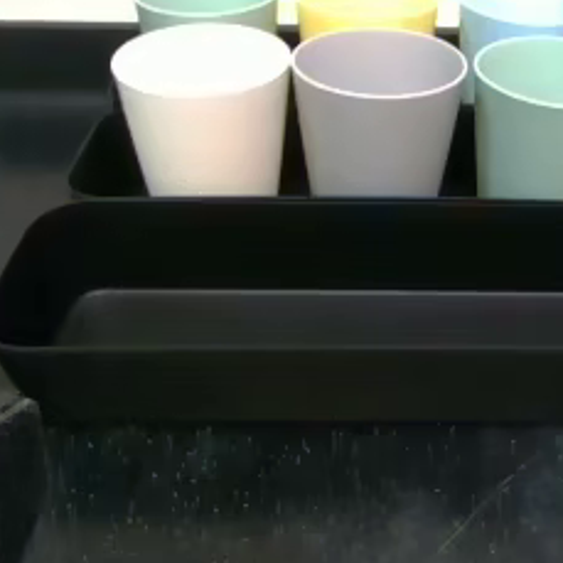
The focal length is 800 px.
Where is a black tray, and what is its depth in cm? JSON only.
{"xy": [347, 370], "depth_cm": 28.0}
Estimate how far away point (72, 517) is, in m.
0.259
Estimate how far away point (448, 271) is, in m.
0.350
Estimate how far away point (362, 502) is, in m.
0.269
